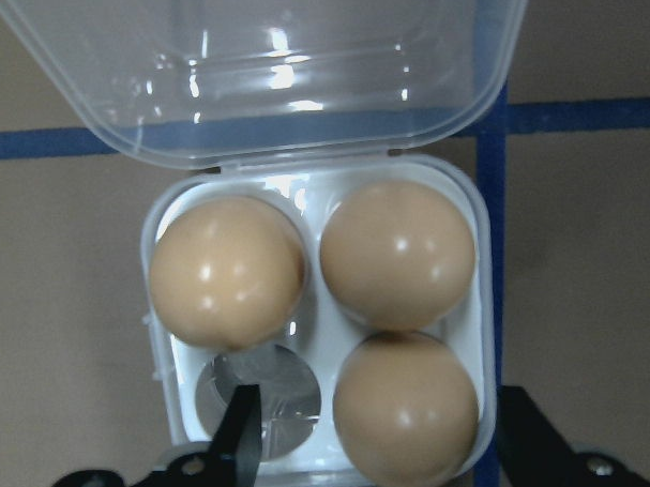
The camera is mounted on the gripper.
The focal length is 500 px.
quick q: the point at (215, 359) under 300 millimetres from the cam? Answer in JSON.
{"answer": true}
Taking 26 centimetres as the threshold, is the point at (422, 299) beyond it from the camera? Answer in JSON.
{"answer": false}
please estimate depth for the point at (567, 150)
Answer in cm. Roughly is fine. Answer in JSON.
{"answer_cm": 17}
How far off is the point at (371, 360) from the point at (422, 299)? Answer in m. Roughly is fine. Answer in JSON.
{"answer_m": 0.03}
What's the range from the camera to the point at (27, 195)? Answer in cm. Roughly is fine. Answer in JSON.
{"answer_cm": 18}
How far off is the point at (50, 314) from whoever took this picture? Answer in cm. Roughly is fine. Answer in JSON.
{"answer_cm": 19}
